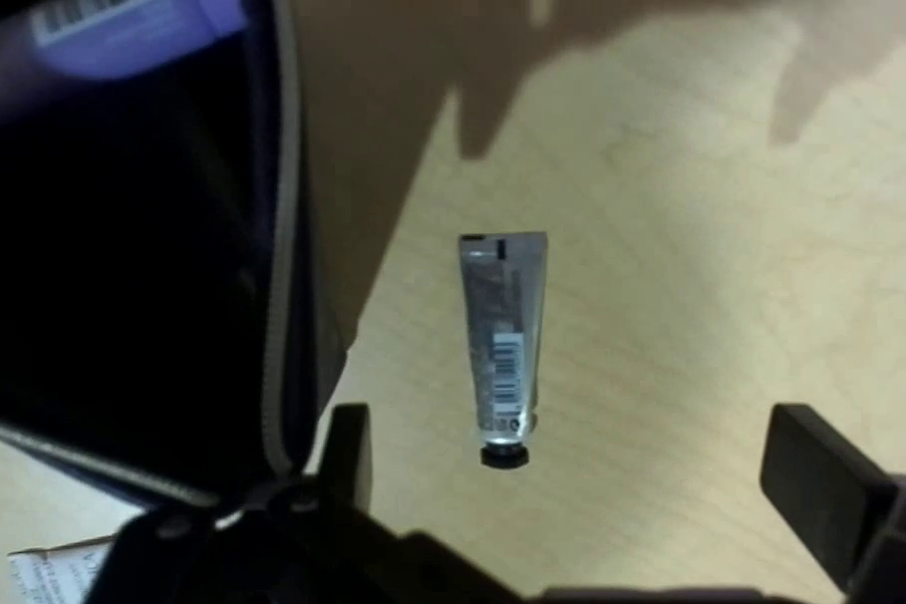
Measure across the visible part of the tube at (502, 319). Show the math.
Actual size ~ 8.2 cm
Endpoints: (502, 233), (502, 468)
Apparent size = 468 - 233 = 235 px
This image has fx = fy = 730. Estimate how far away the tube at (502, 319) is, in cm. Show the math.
Depth = focal length * actual size / apparent size = 730 * 8.2 / 235 = 25.5 cm
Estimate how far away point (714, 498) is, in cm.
28.5
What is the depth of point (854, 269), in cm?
25.6
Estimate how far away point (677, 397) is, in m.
0.268
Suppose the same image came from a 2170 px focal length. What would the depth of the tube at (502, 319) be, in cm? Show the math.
Depth = focal length * actual size / apparent size = 2170 * 8.2 / 235 = 75.7 cm
